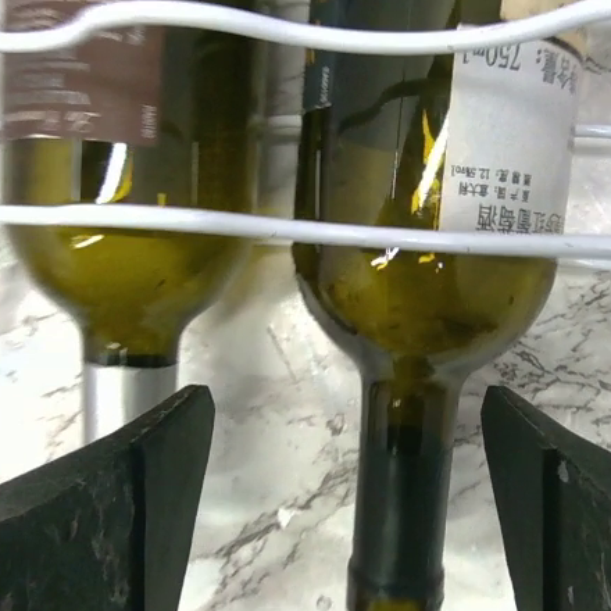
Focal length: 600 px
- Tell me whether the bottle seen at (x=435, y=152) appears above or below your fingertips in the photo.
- above
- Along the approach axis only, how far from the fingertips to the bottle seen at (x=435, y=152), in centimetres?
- 3.3 centimetres
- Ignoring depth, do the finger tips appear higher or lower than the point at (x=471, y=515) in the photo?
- higher
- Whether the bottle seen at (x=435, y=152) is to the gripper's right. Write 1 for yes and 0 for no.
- 1
